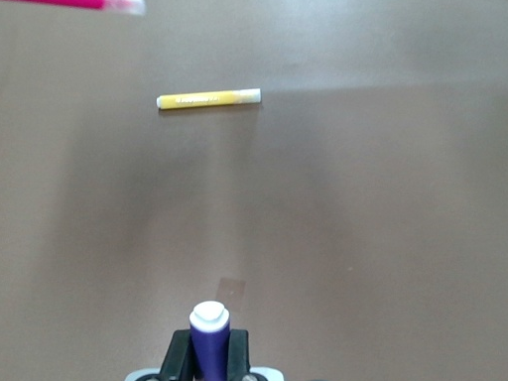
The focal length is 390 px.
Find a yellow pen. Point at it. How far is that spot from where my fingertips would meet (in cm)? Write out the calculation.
Where the fingertips would meet: pixel (211, 353), depth ≈ 16.4 cm
Yellow pen: pixel (208, 98), depth ≈ 48.5 cm
Ahead = object depth − fingertip depth = 48.5 − 16.4 = 32.1 cm
Right of the fingertips ≈ -2.3 cm
Down from the fingertips ≈ -20.0 cm
Total distance = √(ahead² + right² + down²) = √(32.1² + (-2.3)² + (-20.0)²) = 37.9 cm
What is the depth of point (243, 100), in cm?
48.7
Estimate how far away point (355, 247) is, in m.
0.373
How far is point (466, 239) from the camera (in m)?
0.372
